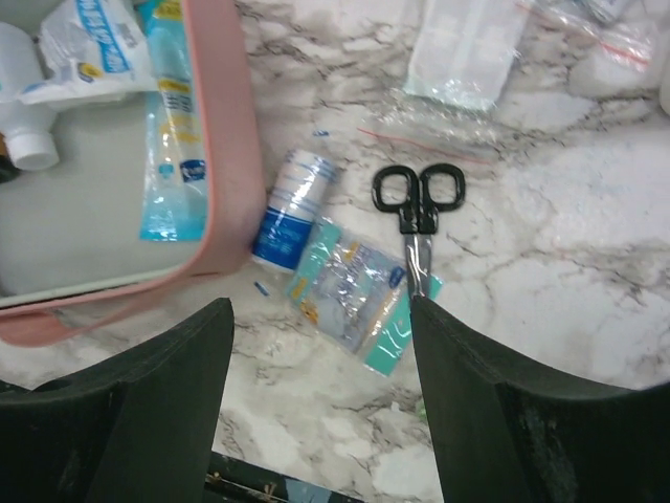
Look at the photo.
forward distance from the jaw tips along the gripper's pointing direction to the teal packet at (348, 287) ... 0.081 m
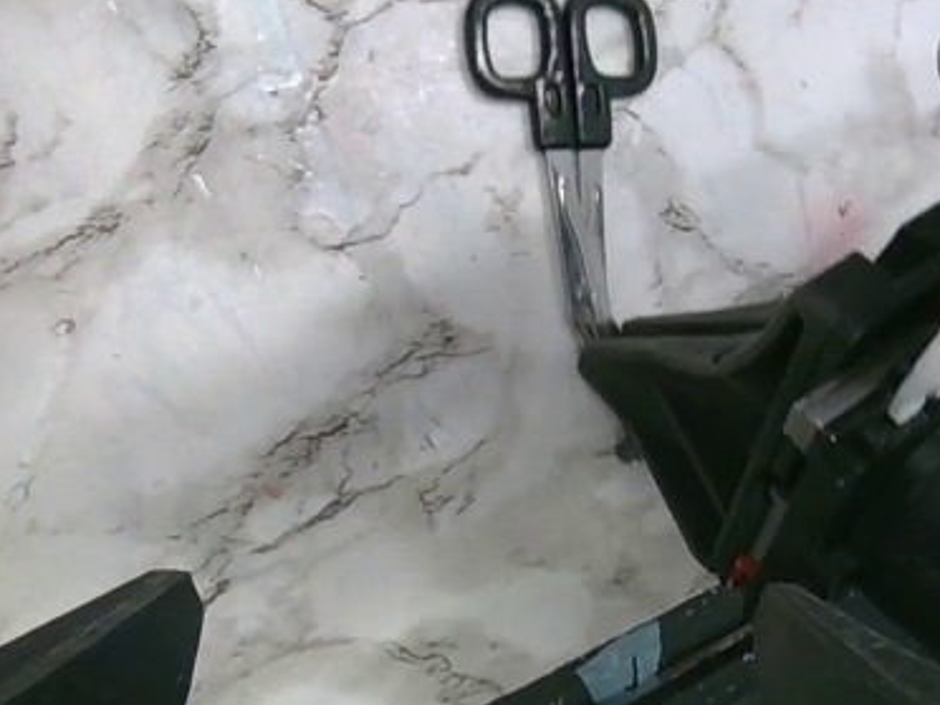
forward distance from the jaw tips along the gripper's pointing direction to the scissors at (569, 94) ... 0.198 m
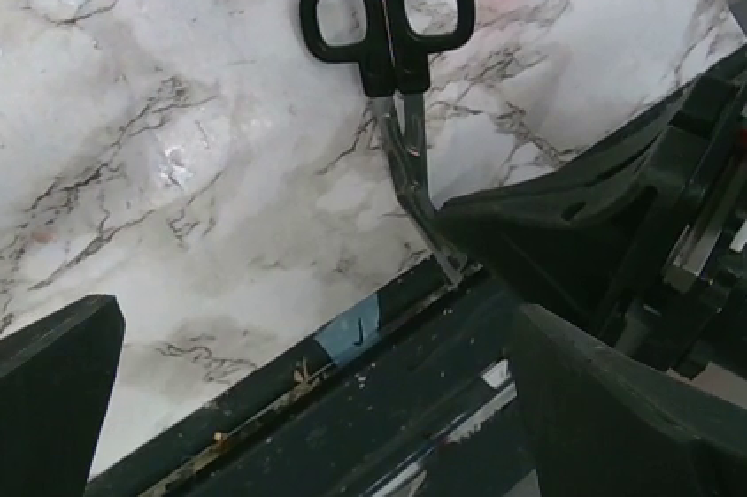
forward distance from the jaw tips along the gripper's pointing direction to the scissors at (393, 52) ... 0.145 m
